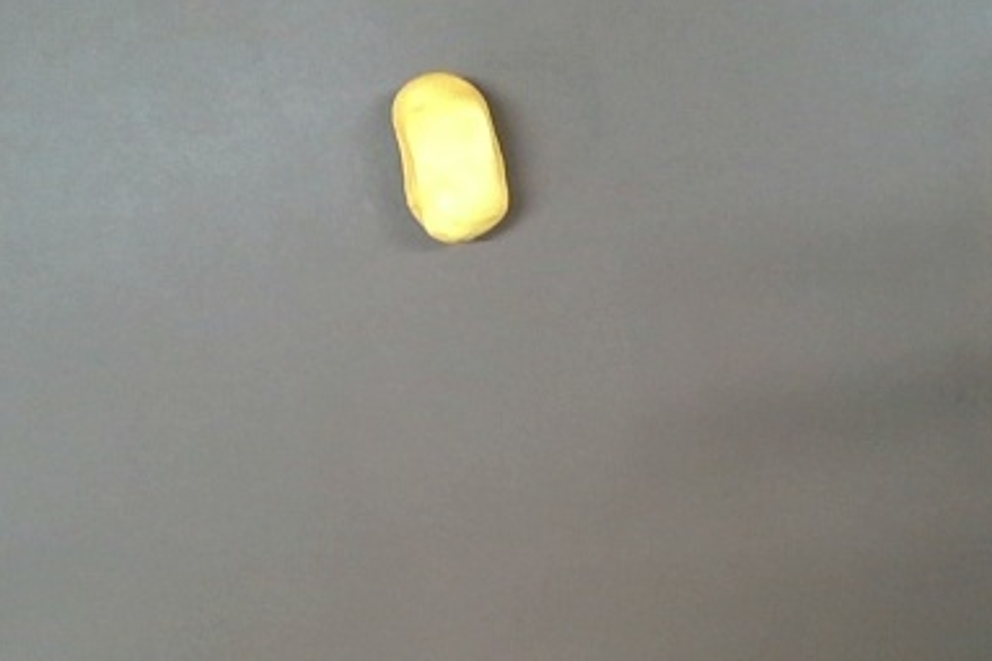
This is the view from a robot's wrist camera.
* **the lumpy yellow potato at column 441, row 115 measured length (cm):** 8.9
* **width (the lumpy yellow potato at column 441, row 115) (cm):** 5.0
